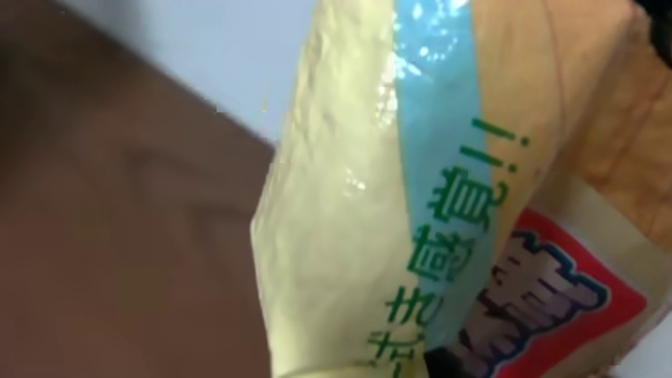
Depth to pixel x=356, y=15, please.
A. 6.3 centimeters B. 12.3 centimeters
A

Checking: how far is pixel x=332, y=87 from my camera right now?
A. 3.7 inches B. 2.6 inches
B

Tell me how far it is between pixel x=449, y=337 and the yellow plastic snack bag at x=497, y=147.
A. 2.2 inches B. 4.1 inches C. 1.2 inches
C

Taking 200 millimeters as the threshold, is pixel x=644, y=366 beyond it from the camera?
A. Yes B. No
A

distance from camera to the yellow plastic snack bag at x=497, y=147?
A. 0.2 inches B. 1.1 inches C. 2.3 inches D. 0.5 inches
C

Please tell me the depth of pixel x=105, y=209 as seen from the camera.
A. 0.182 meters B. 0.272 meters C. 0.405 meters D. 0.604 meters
C

